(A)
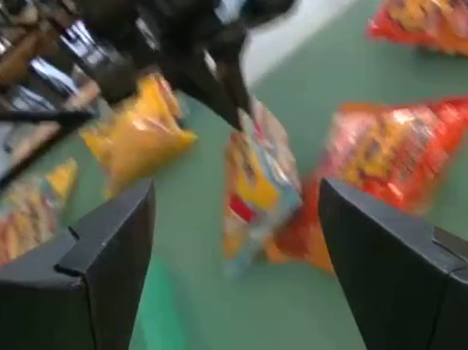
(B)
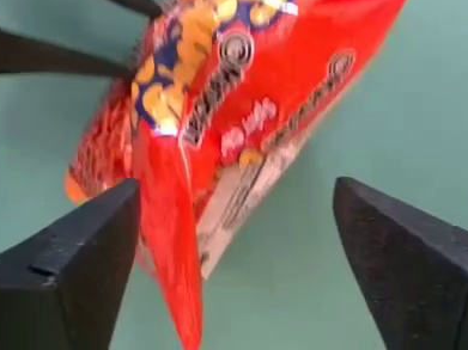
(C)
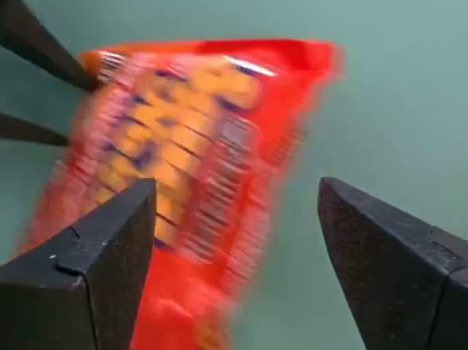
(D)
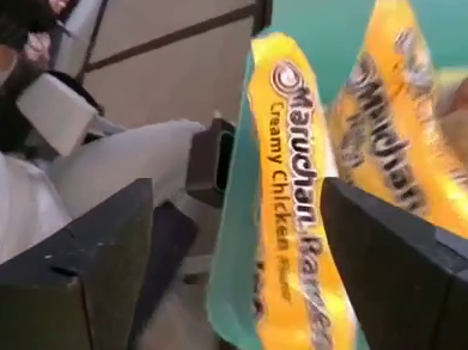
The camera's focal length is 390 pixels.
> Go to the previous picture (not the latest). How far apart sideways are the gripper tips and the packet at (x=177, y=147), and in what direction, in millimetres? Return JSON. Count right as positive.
{"right_mm": -23}
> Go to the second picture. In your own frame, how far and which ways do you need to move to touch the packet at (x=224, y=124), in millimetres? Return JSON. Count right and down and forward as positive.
{"right_mm": -7, "down_mm": -17, "forward_mm": 18}
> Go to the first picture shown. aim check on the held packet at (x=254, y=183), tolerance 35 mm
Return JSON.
{"answer": false}
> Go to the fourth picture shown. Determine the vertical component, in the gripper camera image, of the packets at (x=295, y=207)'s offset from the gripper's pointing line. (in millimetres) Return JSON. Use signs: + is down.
{"down_mm": 14}
